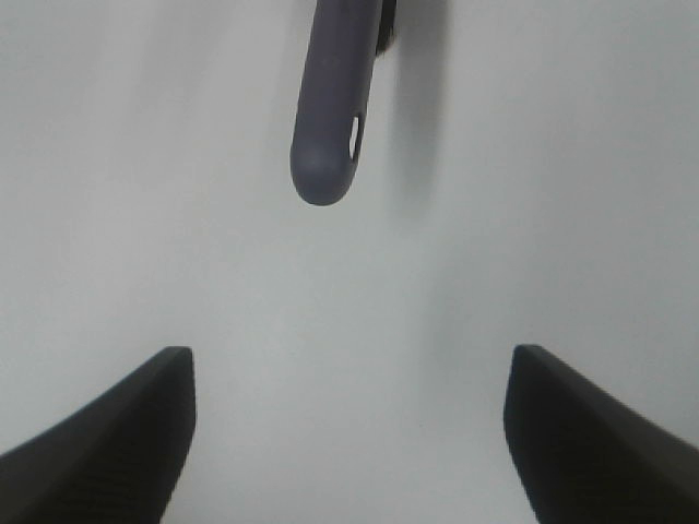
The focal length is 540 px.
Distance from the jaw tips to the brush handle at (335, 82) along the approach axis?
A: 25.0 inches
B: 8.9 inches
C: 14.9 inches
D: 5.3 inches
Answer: D
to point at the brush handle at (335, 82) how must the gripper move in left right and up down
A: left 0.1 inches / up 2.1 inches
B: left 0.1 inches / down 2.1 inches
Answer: A
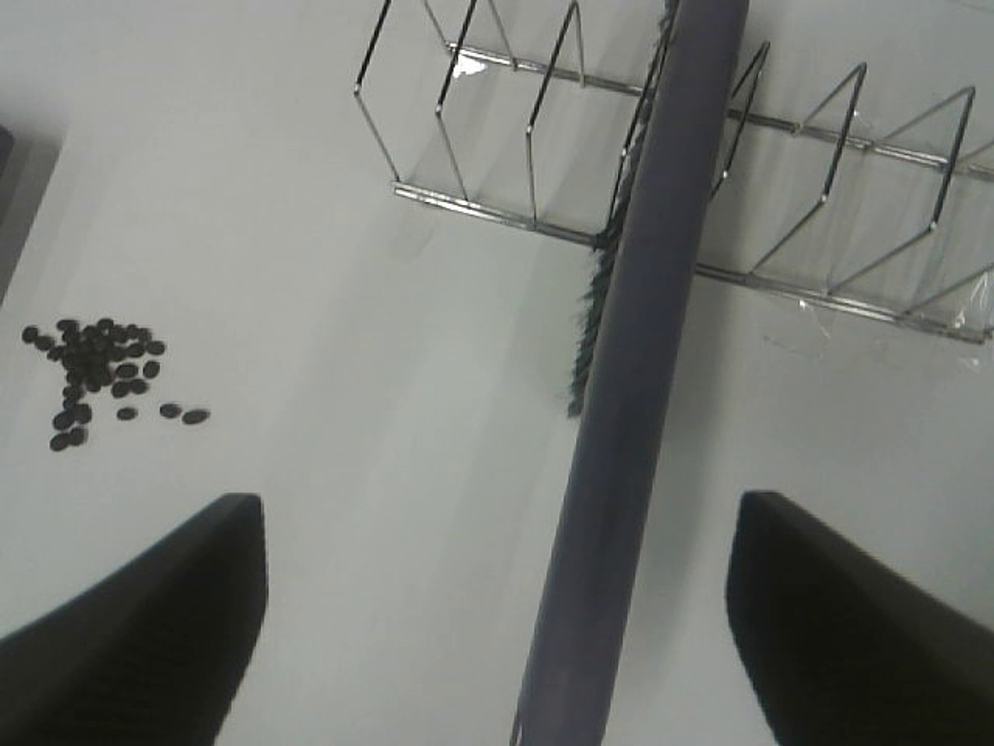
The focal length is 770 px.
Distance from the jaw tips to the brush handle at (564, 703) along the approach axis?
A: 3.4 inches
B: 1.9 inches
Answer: A
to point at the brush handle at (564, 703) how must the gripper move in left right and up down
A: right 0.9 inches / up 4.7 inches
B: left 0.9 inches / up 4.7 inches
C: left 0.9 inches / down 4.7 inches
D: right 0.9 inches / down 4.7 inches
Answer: D
